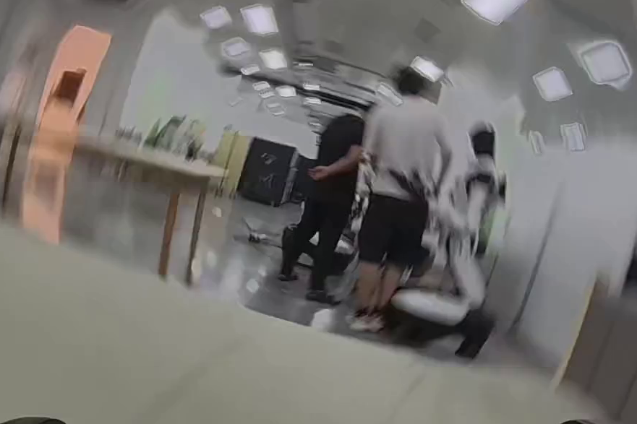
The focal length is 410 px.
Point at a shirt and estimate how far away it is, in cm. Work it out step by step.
Location: (405, 137)
Opposite edges: (369, 155), (450, 142)
Span in the image = √((450 - 369)² + (155 - 142)²) = 82 px
Actual span ≈ 54.3 cm
Depth = focal length · actual span / span in the image = 410 · 54.3 / 82 = 271.5 cm
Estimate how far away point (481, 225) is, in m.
2.539
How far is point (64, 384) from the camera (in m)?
0.530
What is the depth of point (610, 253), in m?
2.312
